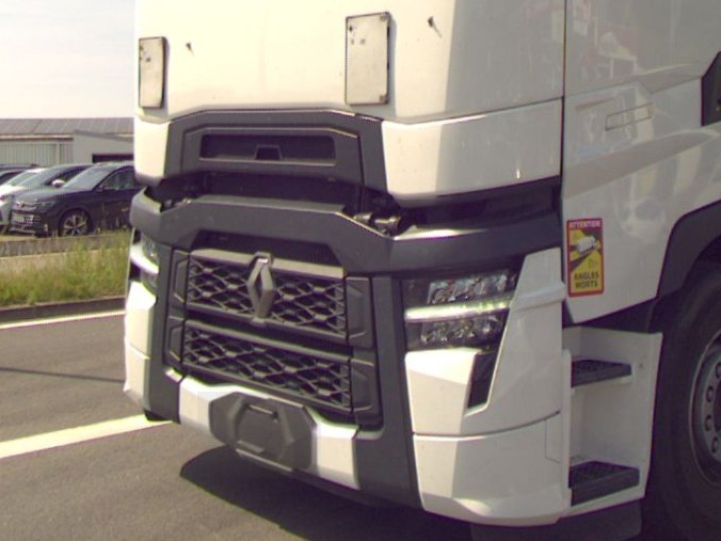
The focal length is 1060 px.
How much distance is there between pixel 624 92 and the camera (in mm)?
3611

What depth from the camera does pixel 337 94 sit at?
379 cm

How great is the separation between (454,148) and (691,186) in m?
1.01

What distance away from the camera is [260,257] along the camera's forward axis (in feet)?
13.8

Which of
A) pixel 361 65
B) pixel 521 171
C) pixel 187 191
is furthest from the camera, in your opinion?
pixel 187 191

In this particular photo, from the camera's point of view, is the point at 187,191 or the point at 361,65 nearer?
the point at 361,65

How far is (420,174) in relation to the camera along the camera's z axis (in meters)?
3.54

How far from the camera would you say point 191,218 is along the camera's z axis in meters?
4.43

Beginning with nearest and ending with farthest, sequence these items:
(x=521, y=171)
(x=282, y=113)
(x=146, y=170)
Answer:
(x=521, y=171) → (x=282, y=113) → (x=146, y=170)

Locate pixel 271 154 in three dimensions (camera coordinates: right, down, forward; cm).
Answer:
(-36, -45, 421)

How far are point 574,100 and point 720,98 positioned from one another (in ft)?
2.58

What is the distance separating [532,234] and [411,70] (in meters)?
0.66

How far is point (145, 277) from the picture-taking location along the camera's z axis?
16.1 ft

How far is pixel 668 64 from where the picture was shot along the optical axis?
12.4 feet

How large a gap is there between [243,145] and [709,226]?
1792 mm

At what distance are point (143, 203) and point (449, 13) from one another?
1.93 m

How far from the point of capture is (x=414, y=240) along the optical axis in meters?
3.55

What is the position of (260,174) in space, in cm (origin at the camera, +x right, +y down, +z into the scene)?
(-41, -38, 428)

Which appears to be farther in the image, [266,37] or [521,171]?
[266,37]

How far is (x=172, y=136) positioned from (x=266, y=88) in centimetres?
68

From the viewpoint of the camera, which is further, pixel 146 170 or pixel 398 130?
pixel 146 170

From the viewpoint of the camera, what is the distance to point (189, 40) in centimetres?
442

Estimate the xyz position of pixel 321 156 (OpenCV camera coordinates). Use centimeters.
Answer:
(-15, -40, 387)
